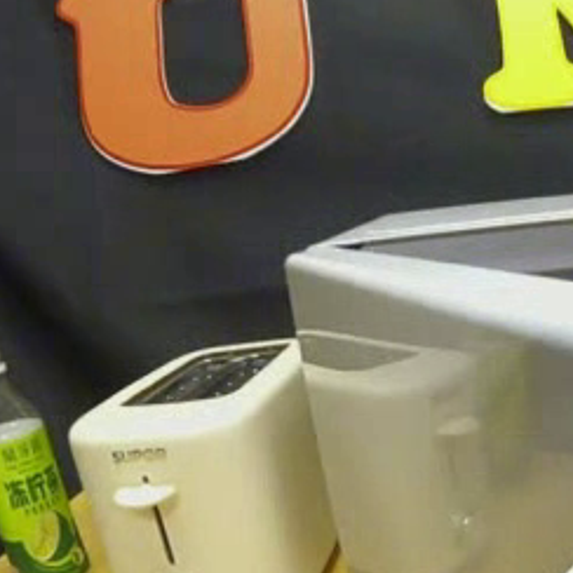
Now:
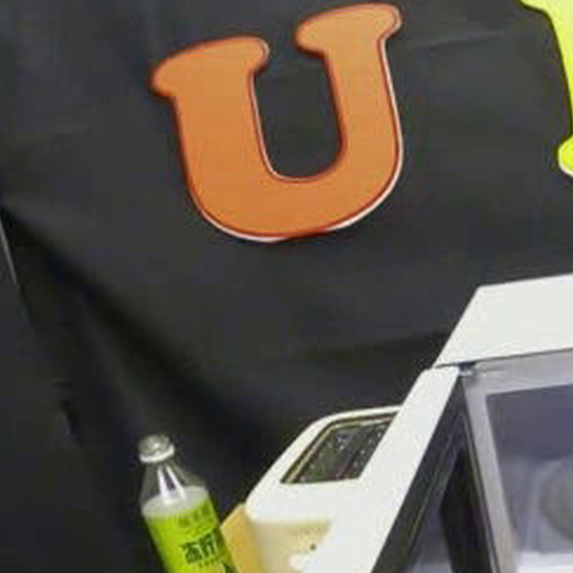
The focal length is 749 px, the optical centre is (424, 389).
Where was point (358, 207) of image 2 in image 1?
[259, 138]
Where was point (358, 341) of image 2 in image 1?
[245, 286]
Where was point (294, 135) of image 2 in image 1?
[198, 60]
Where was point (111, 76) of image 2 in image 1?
[17, 3]
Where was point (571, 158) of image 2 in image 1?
[498, 92]
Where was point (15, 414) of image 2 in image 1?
out of view
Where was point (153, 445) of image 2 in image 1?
out of view
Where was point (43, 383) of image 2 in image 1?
out of view
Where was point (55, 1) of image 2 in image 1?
out of view
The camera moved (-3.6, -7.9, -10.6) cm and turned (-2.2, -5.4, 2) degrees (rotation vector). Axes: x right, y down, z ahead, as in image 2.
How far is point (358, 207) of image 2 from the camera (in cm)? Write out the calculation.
Same point in image 1: (259, 138)
Lens distortion: too large to triangulate
Depth by eye ≈ 82.1 cm
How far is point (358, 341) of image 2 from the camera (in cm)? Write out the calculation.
Same point in image 1: (245, 286)
Lens distortion: too large to triangulate
Depth by eye ≈ 85.8 cm
